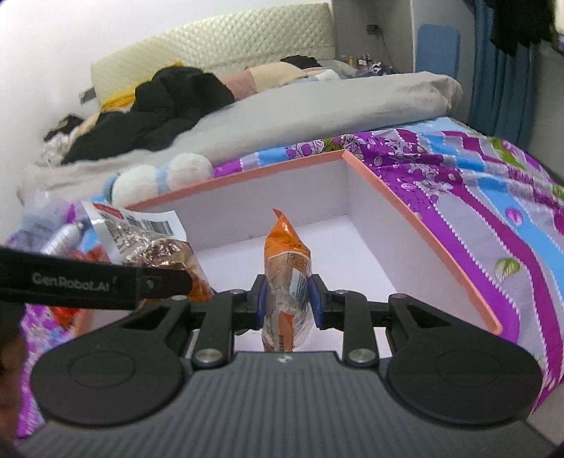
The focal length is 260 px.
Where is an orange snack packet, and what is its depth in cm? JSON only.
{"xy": [288, 317], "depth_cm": 12.1}
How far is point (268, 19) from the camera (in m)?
1.441
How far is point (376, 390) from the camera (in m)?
0.044
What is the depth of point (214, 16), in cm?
139.8
